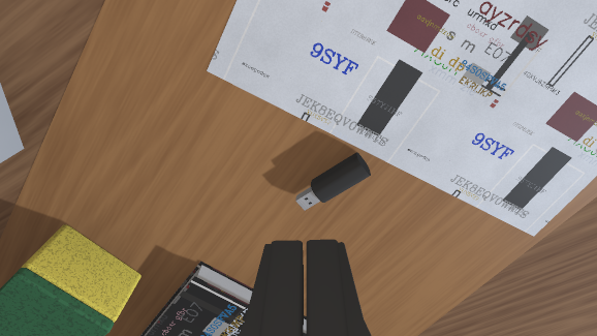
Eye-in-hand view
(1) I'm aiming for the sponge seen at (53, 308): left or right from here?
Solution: left
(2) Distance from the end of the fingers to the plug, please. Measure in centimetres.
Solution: 8.3 cm
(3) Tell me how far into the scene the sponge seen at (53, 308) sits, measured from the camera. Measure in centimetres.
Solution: 19.1 cm
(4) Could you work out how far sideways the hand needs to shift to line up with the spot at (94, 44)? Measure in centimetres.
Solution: left 10.1 cm
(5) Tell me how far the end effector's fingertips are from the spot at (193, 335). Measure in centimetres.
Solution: 18.2 cm
